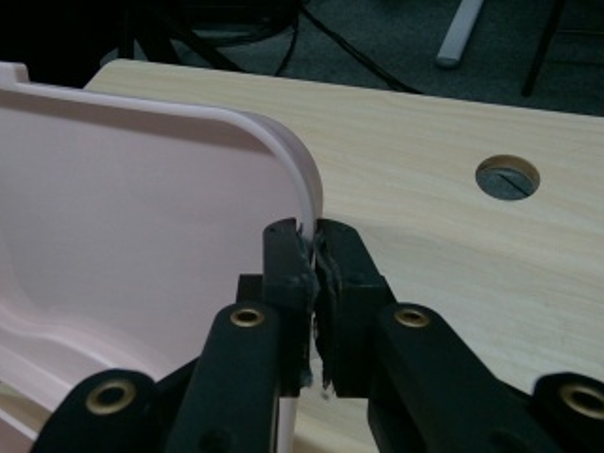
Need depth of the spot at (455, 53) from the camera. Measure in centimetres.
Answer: roughly 131.3cm
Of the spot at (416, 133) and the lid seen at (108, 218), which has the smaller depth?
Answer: the lid seen at (108, 218)
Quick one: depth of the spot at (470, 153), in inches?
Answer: roughly 15.1in
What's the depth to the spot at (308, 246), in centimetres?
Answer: roughly 10.2cm
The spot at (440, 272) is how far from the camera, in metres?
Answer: roughly 0.331m
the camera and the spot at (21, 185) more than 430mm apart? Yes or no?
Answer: no
